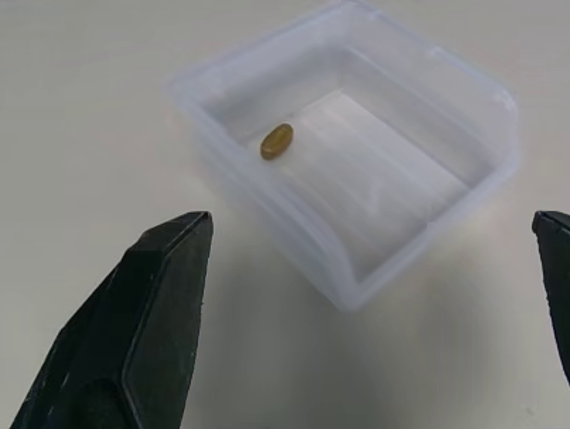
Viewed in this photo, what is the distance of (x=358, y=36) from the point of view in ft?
0.893

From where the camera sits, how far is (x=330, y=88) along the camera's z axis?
27.4cm

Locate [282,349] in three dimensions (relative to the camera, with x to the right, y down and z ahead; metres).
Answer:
(-0.001, 0.048, 0.199)

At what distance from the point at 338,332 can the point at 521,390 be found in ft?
0.217

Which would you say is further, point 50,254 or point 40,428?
point 50,254

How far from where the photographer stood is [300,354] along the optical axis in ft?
0.648

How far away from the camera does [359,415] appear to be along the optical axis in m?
0.183

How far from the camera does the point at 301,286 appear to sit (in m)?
0.215

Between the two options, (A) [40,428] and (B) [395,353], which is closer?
(A) [40,428]

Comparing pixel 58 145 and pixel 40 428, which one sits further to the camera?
pixel 58 145

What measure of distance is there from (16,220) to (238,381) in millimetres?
117

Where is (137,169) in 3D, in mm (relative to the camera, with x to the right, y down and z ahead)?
(-65, -20, 250)

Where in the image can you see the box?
(350, 140)

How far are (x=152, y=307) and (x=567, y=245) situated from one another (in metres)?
0.080

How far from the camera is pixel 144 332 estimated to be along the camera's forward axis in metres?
0.085

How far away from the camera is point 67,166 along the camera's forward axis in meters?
0.251

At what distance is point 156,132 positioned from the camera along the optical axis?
262mm

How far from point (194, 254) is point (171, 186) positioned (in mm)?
136
